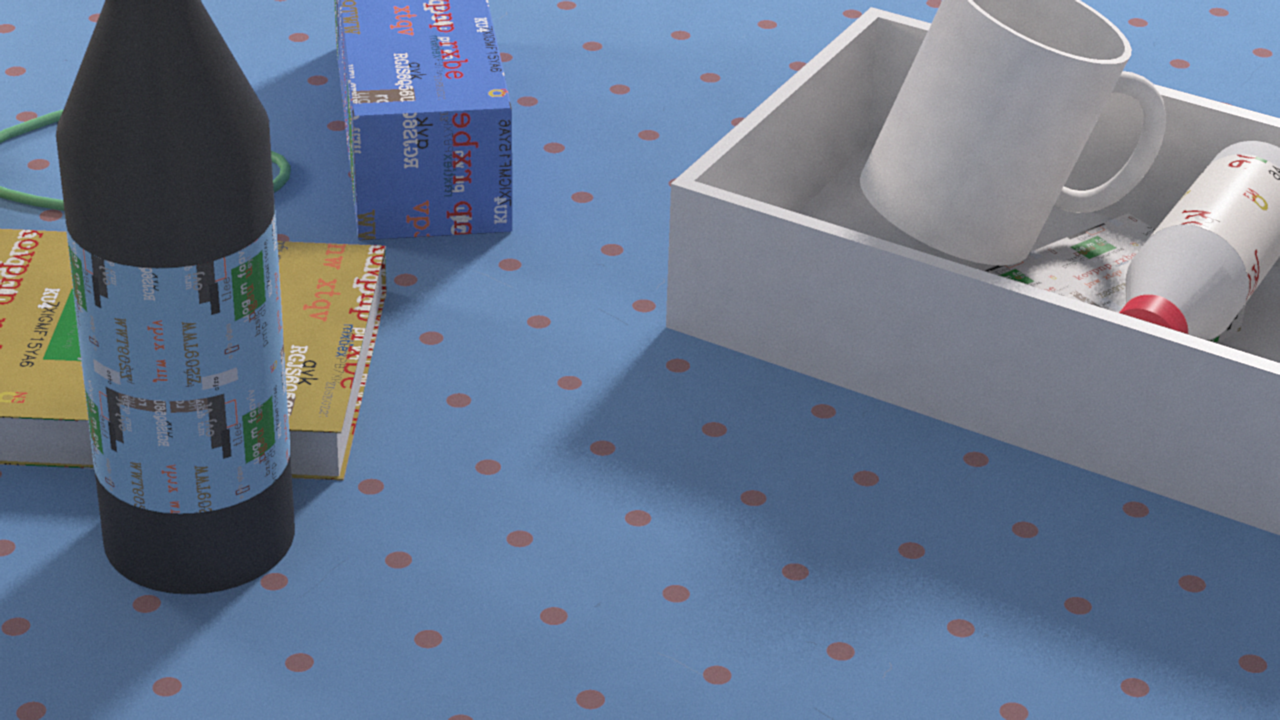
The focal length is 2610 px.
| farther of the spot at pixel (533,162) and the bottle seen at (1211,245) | spot at pixel (533,162) |
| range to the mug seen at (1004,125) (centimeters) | 112 |
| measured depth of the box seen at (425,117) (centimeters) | 120 |
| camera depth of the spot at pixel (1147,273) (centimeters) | 110 |
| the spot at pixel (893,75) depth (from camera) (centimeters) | 128 |
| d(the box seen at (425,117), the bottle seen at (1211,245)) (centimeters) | 36 |
